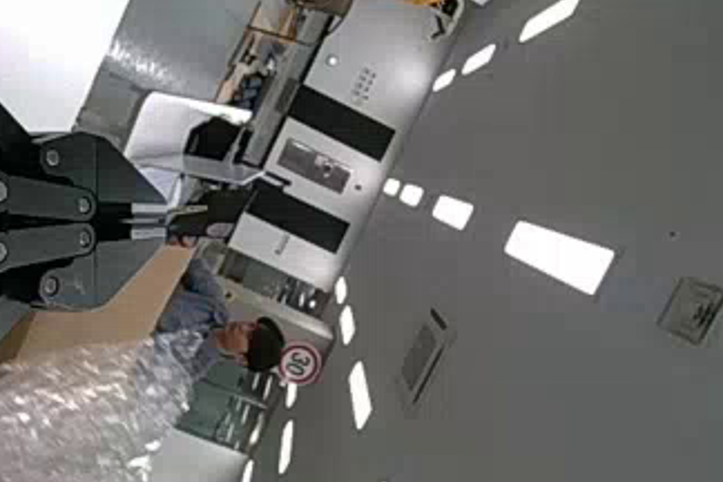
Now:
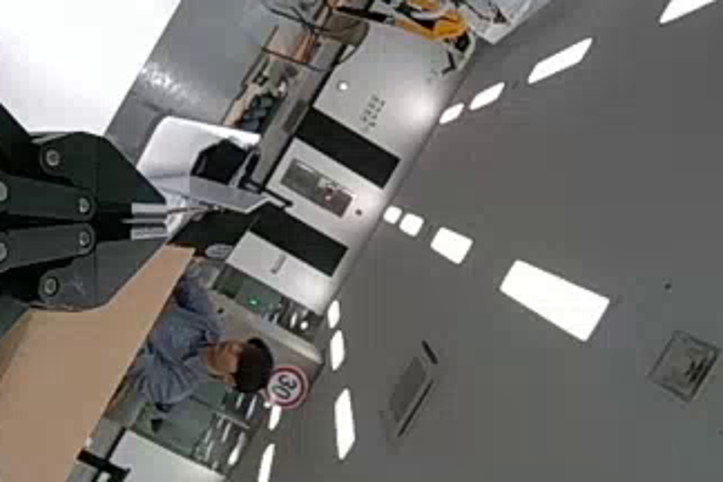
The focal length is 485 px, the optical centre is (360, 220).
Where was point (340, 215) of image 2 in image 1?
[339, 191]
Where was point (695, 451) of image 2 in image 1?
[706, 393]
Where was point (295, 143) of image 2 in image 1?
[289, 123]
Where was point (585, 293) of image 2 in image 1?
[591, 247]
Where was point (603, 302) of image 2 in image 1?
[609, 255]
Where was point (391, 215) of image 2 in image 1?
[391, 187]
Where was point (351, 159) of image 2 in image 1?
[346, 134]
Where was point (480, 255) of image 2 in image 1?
[482, 219]
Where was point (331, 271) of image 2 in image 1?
[335, 248]
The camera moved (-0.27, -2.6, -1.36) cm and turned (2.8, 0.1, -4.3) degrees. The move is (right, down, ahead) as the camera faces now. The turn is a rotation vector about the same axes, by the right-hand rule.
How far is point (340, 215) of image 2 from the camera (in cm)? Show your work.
Same point in image 1: (339, 191)
Lens distortion: small
Without the rotation = (339, 191) rotated by (-2.8, -0.1, 4.3) degrees = (340, 213)
Disparity in y = 213 - 215 = -2 px, too small to triangulate
Depth by eye ≈ 980.6 cm
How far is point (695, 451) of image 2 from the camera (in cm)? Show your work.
Same point in image 1: (706, 393)
Lens distortion: small
Without the rotation = (706, 393) rotated by (-2.8, -0.1, 4.3) degrees = (697, 446)
Disparity in y = 446 - 451 = -5 px, too small to triangulate
Depth by eye ≈ 177.6 cm
